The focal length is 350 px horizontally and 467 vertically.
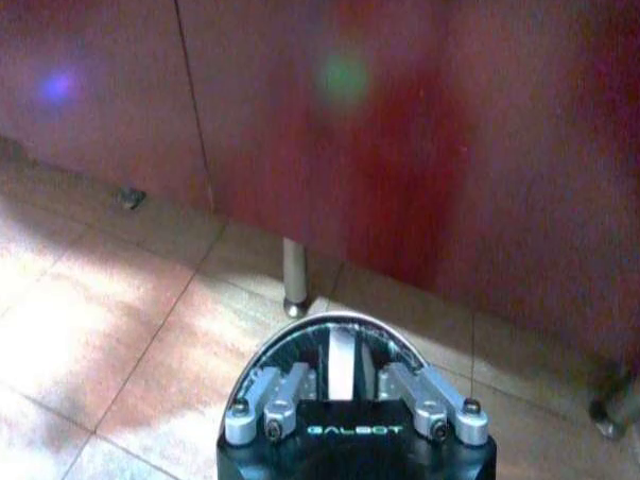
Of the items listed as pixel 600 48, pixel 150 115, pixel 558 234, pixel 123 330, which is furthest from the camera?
pixel 123 330

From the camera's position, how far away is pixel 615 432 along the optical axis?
576mm

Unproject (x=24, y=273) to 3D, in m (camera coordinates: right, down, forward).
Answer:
(-0.657, 0.056, 0.773)

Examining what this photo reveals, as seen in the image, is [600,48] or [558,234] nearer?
[600,48]

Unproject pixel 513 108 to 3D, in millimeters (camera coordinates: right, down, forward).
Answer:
(194, -99, 346)

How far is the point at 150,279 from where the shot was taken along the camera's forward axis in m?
0.765

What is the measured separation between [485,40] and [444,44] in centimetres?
3.7

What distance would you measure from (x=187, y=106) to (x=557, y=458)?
0.720m

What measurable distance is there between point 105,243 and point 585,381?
104.4 cm

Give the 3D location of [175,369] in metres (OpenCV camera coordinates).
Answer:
(-0.272, 0.182, 0.649)

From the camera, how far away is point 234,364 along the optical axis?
65.5 centimetres

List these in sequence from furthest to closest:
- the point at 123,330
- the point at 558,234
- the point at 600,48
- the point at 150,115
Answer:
the point at 123,330 → the point at 150,115 → the point at 558,234 → the point at 600,48

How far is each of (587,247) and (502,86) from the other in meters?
0.179

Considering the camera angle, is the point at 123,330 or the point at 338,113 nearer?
the point at 338,113

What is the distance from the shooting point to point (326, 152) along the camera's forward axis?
451mm

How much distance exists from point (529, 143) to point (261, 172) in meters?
0.338

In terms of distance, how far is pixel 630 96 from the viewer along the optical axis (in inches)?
12.01

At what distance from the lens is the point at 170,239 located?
2.724 ft

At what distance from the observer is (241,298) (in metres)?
0.738

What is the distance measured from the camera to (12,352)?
0.668 m

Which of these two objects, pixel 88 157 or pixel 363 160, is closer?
pixel 363 160

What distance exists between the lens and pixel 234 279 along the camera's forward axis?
0.767 meters

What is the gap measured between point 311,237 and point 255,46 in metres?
0.219
